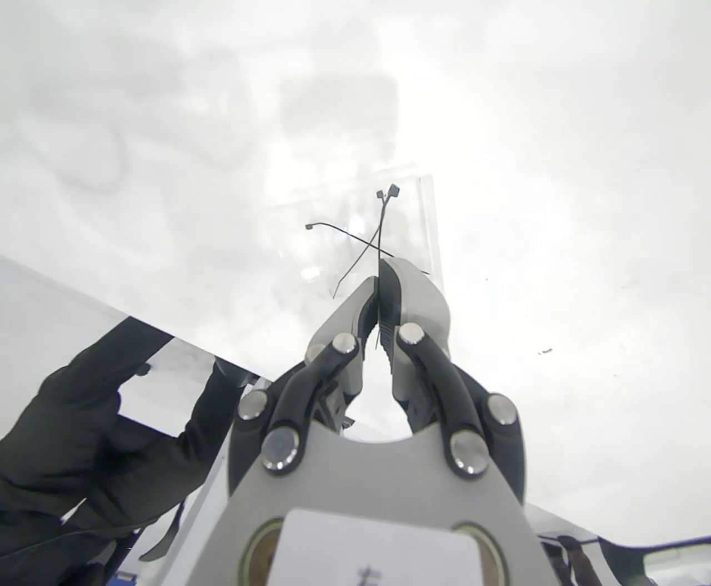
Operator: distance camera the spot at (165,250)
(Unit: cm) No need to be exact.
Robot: It's 20 cm away.
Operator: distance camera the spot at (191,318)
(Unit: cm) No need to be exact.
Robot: It's 23 cm away.
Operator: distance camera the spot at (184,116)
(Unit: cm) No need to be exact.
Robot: It's 15 cm away.
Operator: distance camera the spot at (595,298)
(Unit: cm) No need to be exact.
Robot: It's 19 cm away.
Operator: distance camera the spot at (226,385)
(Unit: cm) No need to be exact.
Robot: It's 84 cm away.
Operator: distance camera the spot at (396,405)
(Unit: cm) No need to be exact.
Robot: It's 28 cm away.
